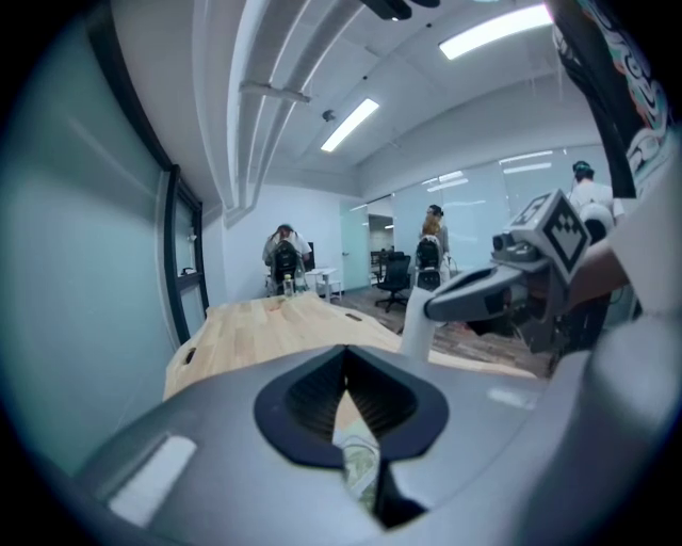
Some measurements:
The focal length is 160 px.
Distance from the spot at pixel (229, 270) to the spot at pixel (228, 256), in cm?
~24.9cm.
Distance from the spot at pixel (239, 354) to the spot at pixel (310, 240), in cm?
~310.0cm.
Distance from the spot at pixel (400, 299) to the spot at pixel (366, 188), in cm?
~295.8cm.
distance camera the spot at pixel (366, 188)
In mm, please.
~3998mm.
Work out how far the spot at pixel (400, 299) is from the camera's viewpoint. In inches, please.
~116.9in.
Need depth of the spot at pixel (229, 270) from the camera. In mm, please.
~2523mm.
